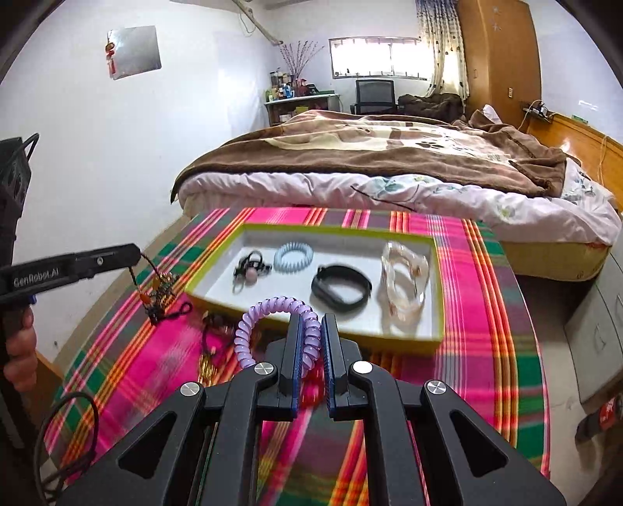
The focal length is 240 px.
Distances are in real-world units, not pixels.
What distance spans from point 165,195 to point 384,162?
136.9 cm

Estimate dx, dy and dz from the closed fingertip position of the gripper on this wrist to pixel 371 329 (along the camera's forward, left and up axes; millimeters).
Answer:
(96, -60, -31)

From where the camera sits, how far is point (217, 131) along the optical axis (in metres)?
1.68

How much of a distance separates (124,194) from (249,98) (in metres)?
1.60

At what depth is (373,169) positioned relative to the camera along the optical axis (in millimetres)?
677

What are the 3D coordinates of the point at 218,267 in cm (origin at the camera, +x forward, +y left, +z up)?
(31.5, 12.6, -0.9)

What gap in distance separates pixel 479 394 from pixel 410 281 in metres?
0.14

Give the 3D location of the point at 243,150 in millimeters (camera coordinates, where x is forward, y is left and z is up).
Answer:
(870, 269, 450)

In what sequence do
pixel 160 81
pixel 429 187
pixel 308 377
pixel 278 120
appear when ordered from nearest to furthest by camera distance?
pixel 308 377 < pixel 429 187 < pixel 160 81 < pixel 278 120

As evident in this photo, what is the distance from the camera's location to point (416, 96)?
6.039 ft

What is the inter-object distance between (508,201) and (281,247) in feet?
2.19

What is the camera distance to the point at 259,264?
0.30 meters

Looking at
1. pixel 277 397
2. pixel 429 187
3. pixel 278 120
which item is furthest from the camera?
pixel 278 120

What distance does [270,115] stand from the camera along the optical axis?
2323mm

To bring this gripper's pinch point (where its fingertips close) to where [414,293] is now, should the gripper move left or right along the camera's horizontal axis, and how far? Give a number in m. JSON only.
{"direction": "right", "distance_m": 0.100}

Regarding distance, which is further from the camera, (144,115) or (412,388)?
(144,115)

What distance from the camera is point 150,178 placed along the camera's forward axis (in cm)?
120.7

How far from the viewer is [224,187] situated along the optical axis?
2.451 feet

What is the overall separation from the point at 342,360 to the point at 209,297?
9.83 inches

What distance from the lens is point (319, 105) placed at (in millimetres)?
2193

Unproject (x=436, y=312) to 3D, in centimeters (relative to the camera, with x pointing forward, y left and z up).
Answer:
(21.1, -12.6, -5.1)

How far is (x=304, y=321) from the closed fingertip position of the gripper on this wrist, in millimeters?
11

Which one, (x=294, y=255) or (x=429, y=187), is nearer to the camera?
(x=294, y=255)

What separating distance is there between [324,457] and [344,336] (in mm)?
108

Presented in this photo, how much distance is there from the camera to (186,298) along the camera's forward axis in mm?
293

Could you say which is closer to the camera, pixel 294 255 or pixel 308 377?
pixel 308 377

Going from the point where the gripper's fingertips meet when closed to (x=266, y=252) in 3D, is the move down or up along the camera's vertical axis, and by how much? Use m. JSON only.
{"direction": "up", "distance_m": 0.050}
